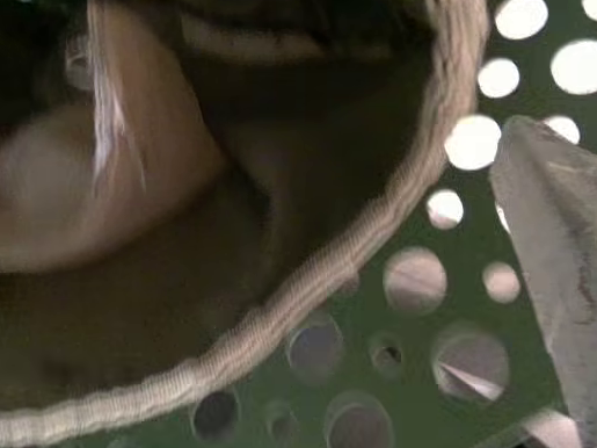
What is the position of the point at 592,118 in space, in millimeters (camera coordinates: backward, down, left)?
(-232, -31, -84)

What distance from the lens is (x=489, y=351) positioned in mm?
221

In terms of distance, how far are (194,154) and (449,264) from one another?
0.271 feet

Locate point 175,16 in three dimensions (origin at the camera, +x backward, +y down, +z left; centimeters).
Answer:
(-24.0, -6.8, 4.0)

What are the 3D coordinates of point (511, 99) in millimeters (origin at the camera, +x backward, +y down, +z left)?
(-245, -39, -65)

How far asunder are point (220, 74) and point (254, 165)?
0.039 m

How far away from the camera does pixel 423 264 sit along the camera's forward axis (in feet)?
0.776

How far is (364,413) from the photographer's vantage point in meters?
0.230

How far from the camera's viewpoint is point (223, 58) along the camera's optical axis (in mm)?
237

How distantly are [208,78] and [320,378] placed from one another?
0.326 feet

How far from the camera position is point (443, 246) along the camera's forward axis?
0.773 ft

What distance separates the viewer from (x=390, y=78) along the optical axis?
0.228 m

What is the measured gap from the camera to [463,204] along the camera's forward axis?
23.7 centimetres

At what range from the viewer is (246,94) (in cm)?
23.0

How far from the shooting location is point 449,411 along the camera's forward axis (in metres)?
0.221
